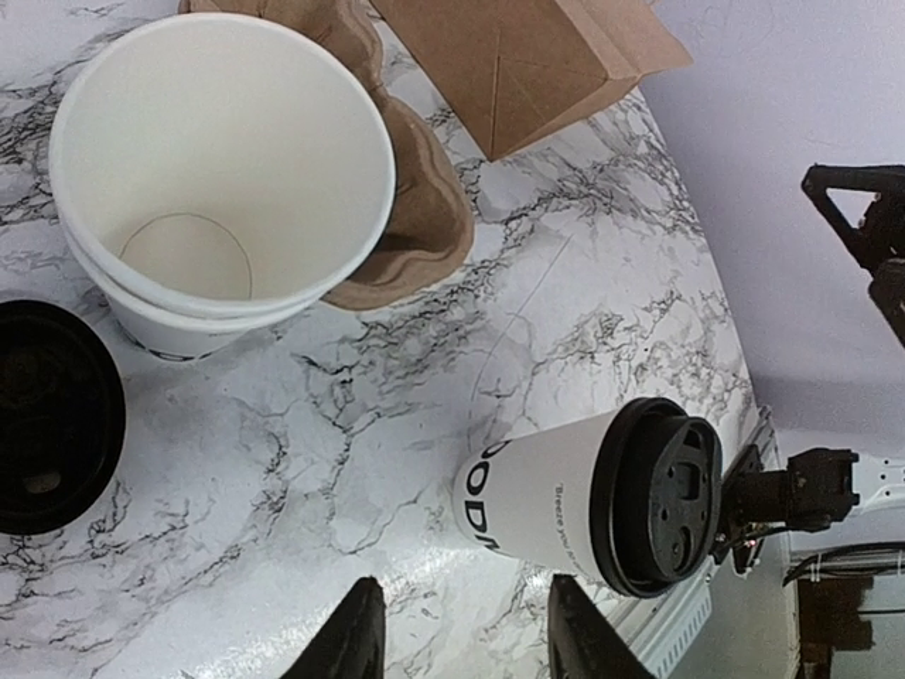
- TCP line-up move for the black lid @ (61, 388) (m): left: 0.16, then up: 0.01
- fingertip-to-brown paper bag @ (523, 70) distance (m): 0.31
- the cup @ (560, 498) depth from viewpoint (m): 0.19
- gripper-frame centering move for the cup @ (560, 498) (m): right: 0.04, then down: 0.05
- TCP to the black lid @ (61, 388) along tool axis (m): 0.06
